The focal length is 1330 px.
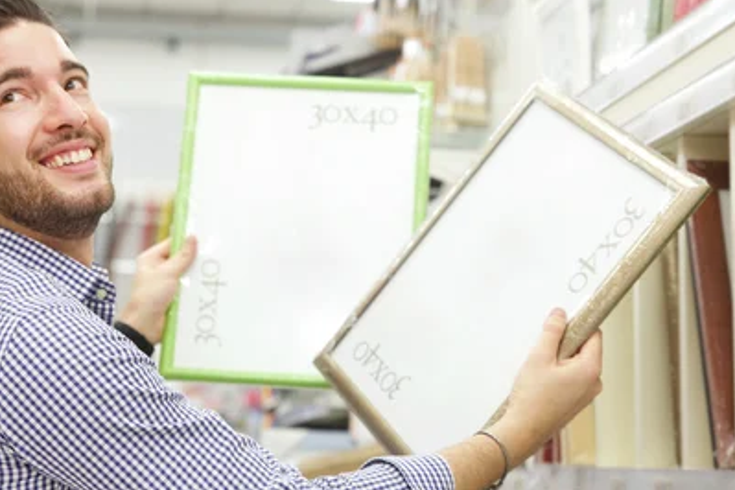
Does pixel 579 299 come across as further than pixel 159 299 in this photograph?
No

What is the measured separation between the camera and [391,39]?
4288 mm

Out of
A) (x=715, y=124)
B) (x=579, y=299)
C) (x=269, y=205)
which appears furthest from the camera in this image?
(x=269, y=205)

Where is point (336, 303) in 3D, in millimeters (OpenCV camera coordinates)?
(-51, 95, 2164)

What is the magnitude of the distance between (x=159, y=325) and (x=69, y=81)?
50 centimetres

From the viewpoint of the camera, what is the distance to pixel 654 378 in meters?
2.05

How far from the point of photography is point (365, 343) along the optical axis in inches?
73.1

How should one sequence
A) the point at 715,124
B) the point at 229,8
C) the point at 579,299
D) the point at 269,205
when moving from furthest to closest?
the point at 229,8 > the point at 269,205 > the point at 715,124 > the point at 579,299

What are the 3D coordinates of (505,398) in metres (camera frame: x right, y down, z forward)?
(0.17, 0.19, 1.63)

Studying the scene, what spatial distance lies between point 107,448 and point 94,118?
0.57 meters

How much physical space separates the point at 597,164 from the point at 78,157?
2.19ft

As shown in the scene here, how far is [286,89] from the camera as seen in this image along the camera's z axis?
227 centimetres

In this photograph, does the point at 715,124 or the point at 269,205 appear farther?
the point at 269,205

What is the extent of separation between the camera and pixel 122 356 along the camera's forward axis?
4.71 feet

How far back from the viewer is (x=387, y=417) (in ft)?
5.92

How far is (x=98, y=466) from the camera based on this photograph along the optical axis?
54.7 inches

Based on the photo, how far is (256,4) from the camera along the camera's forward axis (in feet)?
34.6

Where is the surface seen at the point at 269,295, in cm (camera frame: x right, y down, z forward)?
(-16, 8, 217)

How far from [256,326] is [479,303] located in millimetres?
533

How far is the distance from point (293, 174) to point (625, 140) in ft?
2.56

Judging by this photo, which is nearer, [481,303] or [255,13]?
[481,303]

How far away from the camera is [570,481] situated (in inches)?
92.3

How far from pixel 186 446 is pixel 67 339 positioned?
0.18 m
